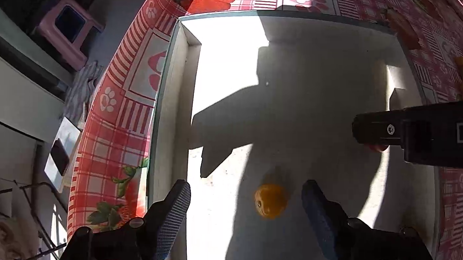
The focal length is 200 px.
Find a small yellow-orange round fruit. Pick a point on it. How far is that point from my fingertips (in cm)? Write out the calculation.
Where the fingertips would meet: at (245, 182), depth ≈ 13.1 cm
Small yellow-orange round fruit: at (270, 196), depth ≈ 11.9 cm
Ahead = object depth - fingertip depth = 11.9 - 13.1 = -1.2 cm
Right of the fingertips ≈ 1.5 cm
Down from the fingertips ≈ 0.6 cm
Distance = sqrt(ahead^2 + right^2 + down^2) = sqrt((-1.2)^2 + 1.5^2 + 0.6^2) = 2.0 cm
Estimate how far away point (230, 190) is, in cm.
13.7
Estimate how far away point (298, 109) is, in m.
0.152
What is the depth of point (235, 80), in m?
0.163
